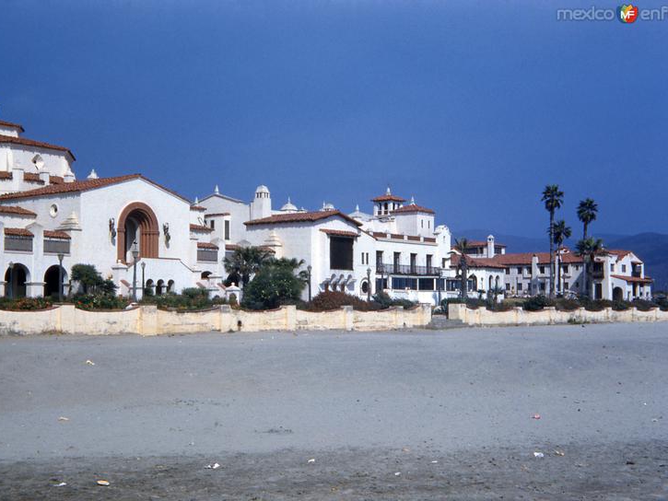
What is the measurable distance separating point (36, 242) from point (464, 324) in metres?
23.9

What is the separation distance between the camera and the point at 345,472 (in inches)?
436

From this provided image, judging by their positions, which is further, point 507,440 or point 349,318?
point 349,318

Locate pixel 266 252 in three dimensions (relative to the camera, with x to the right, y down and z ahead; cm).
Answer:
(-488, 17, 5638)

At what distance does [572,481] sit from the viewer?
1095 centimetres

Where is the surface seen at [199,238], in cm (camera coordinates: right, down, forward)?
(-981, -84, 5678)

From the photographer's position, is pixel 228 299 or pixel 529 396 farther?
pixel 228 299

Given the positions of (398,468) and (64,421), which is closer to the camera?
(398,468)

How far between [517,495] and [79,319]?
1928cm

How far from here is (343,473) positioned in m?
11.0

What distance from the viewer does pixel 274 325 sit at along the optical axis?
3147 centimetres

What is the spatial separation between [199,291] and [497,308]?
59.3ft

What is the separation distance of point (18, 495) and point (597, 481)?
307 inches

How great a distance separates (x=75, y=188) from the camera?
4623cm

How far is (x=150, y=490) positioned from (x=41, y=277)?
3568 centimetres

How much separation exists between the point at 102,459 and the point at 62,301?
22924 mm

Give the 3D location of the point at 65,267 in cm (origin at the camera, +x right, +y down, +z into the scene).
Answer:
(-1549, 99, 4507)

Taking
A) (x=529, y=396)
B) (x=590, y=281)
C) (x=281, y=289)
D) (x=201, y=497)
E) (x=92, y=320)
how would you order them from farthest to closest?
(x=590, y=281)
(x=281, y=289)
(x=92, y=320)
(x=529, y=396)
(x=201, y=497)

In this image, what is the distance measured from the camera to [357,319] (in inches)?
1392

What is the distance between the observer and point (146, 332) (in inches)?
1084

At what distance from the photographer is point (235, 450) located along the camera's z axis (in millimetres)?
12137

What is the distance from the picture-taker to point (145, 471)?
35.9 feet

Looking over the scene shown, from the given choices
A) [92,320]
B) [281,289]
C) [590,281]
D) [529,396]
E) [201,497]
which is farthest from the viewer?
[590,281]
